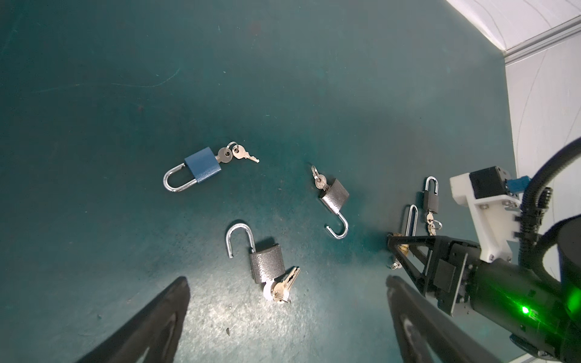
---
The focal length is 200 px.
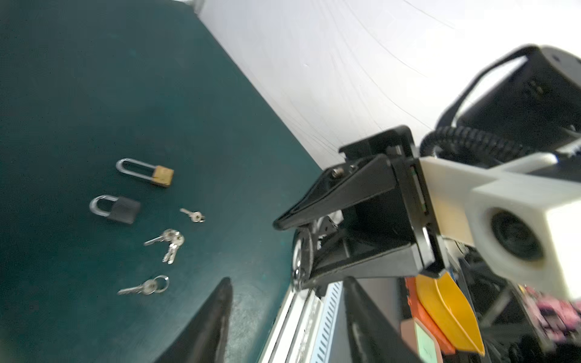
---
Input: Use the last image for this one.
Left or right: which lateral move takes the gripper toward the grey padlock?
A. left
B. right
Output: A
